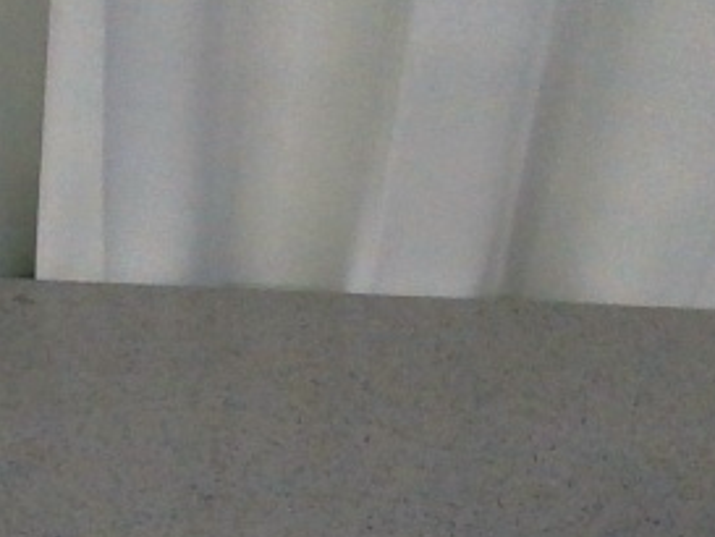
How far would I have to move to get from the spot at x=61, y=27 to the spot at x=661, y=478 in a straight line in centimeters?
approx. 39.1 centimeters
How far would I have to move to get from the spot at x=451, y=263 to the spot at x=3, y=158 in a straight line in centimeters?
approx. 28.9 centimeters
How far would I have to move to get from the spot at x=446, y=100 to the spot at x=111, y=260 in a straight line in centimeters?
approx. 22.9 centimeters
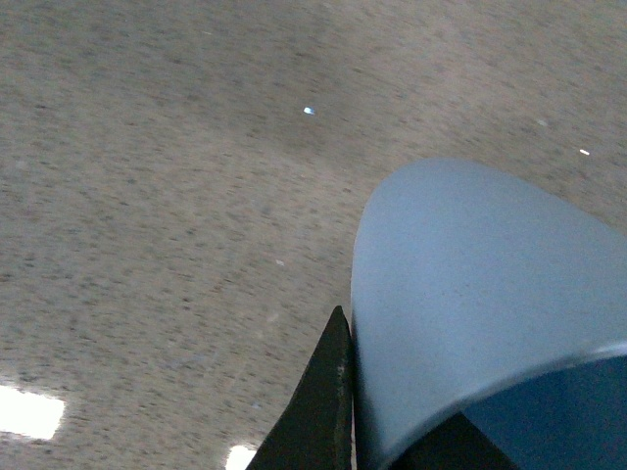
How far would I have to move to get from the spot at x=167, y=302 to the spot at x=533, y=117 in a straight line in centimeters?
approx. 27.6 centimeters
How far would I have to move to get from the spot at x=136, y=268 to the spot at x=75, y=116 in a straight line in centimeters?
approx. 9.5 centimeters
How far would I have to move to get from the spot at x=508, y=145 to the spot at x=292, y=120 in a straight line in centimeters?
approx. 15.2 centimeters
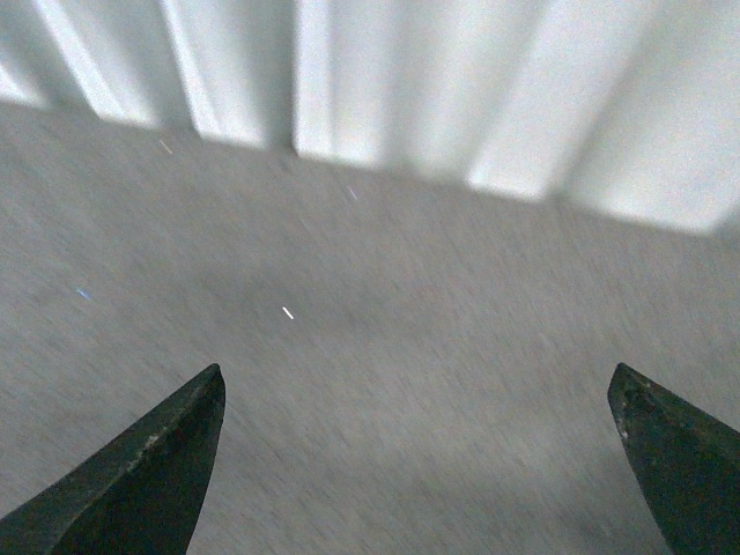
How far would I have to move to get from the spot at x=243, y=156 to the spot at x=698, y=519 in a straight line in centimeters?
approx. 52.8 centimeters
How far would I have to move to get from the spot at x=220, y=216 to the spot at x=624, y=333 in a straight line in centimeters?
approx. 40.9 centimeters
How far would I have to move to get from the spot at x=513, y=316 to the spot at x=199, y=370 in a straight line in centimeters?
approx. 28.0 centimeters
